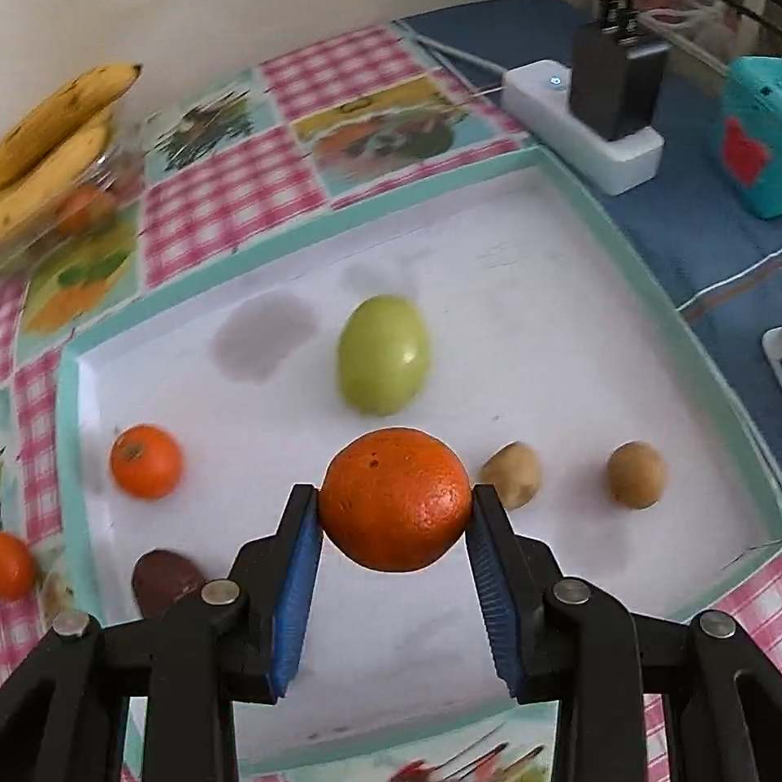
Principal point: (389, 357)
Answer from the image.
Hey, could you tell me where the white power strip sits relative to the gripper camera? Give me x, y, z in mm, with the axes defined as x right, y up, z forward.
(115, 137, 253)
